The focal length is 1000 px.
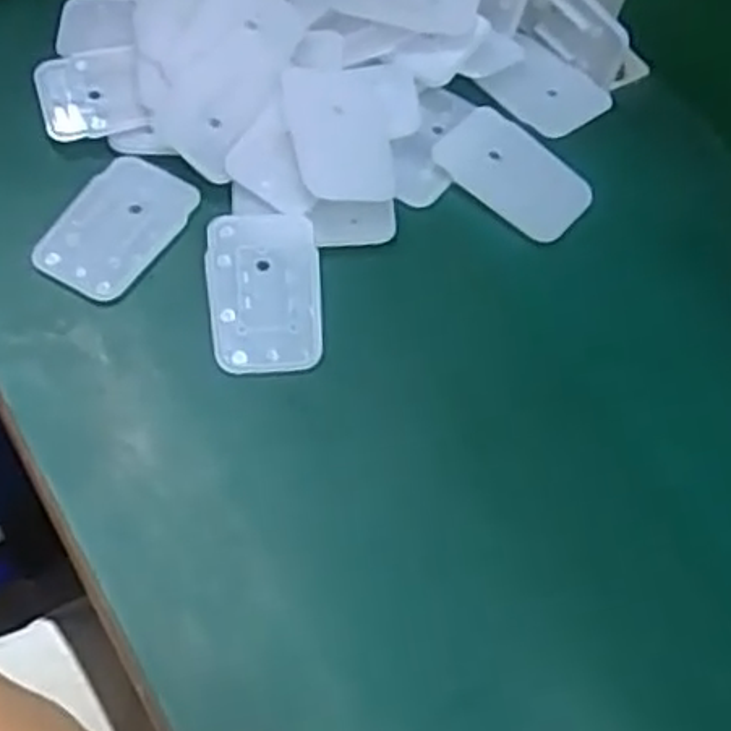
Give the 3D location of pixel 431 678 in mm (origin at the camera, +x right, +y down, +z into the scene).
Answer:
(23, 109, 351)

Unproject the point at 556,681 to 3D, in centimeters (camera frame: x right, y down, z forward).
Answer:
(6.7, 11.0, 35.4)

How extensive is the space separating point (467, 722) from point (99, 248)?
23.3 cm

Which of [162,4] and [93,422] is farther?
[162,4]

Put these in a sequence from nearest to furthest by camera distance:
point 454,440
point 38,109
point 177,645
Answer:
1. point 177,645
2. point 454,440
3. point 38,109

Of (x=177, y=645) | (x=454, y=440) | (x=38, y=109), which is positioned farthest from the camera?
(x=38, y=109)

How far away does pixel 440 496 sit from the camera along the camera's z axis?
15.07 inches

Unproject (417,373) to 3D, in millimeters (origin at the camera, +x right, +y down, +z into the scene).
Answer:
(21, 3, 403)

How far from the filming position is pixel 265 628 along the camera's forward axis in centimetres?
35.3

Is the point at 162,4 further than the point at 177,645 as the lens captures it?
Yes

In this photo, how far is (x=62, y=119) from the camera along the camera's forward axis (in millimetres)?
433

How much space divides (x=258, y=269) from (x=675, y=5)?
44.6 centimetres

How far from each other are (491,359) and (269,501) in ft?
0.357

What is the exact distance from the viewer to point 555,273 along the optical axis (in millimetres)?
433

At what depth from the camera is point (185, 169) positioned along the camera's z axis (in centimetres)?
43.1

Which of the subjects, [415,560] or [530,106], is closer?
[415,560]

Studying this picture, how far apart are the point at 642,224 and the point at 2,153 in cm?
28.4

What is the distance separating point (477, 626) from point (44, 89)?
0.293m

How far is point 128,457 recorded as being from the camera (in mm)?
371

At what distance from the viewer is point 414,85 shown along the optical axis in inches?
18.33

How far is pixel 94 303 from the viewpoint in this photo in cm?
40.2

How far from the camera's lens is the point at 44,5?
1.530ft

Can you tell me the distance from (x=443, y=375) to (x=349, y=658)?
0.117 meters
